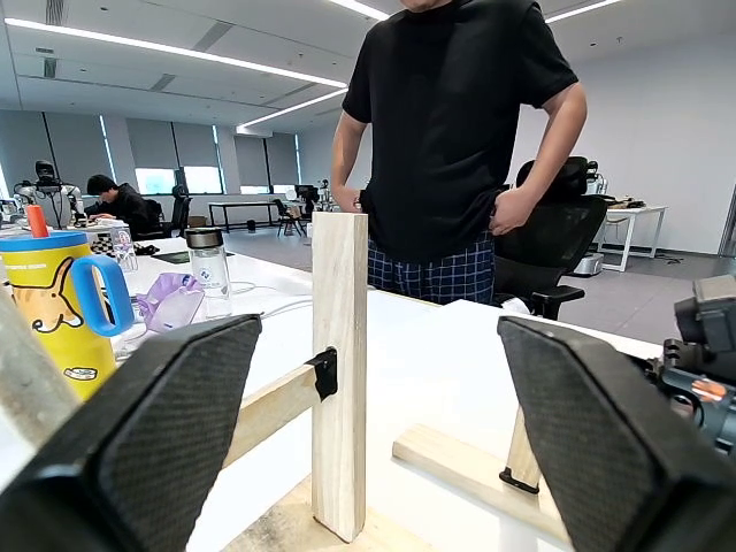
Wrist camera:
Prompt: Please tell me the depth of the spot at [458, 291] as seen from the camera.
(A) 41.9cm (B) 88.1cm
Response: B

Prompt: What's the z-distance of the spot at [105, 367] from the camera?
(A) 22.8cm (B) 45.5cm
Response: B

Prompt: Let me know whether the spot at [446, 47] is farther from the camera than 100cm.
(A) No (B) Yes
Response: A

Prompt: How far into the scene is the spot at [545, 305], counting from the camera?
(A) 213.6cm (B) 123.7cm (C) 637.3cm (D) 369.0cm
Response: B

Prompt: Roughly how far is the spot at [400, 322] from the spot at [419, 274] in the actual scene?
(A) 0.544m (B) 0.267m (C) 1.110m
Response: B

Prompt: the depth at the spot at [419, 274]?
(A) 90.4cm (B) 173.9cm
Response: A

